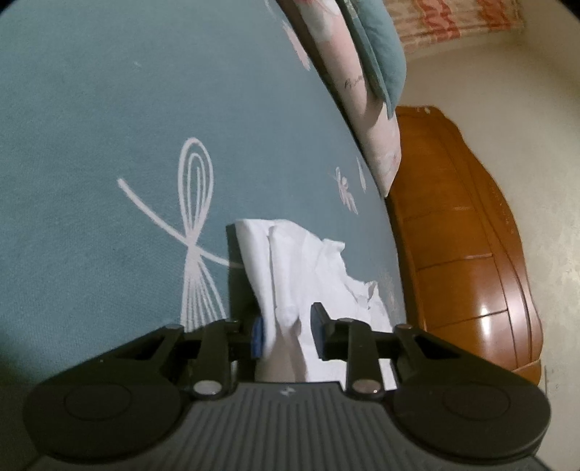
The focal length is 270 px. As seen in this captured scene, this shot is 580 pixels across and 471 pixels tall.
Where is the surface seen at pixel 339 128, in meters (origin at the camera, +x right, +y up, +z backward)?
(0.131, 0.290, -0.619)

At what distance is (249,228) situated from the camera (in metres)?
0.142

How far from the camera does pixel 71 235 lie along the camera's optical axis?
0.219ft

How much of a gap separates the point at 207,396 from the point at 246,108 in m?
0.208

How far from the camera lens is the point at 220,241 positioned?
0.447 ft

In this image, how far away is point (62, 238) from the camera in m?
0.064

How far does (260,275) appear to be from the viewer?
0.446 feet

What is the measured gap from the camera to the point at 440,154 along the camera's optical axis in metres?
1.258

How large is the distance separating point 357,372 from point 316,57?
802 millimetres

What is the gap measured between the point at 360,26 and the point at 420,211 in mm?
852

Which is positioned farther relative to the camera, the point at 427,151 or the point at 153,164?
the point at 427,151

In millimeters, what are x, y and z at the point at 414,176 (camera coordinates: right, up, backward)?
(651, 354, -1238)

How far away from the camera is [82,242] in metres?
0.070

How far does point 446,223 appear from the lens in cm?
106.9

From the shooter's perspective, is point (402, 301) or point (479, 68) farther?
point (479, 68)

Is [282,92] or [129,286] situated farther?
[282,92]

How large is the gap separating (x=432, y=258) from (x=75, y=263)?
3.867 ft

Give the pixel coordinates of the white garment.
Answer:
[301,261]
